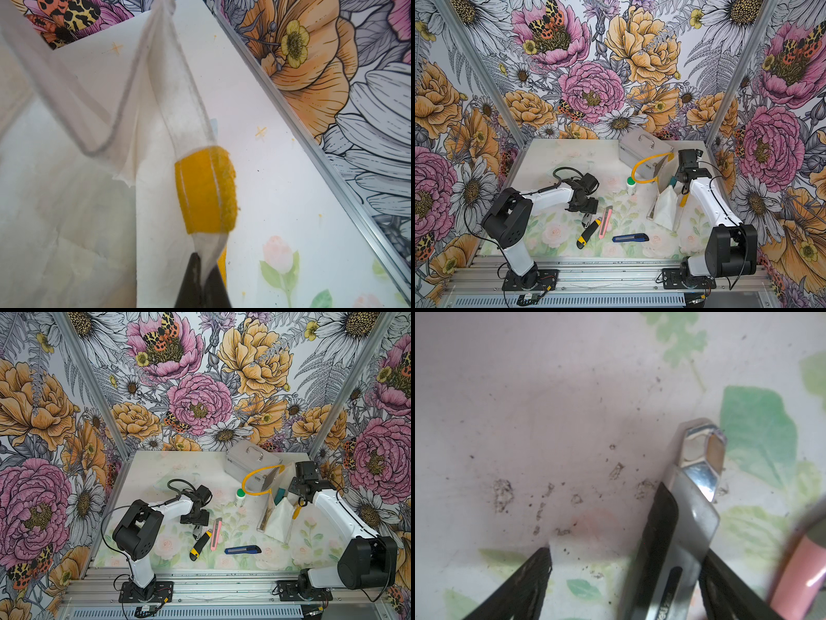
Looking at the image, how far left or right of the fingertips is the art knife at [686, 537]? Tell me briefly.
About 25 millimeters to the right, I think.
which way in the cam pic up or down so the jaws face the art knife at [686, 537]
Tell me briefly.
Up.
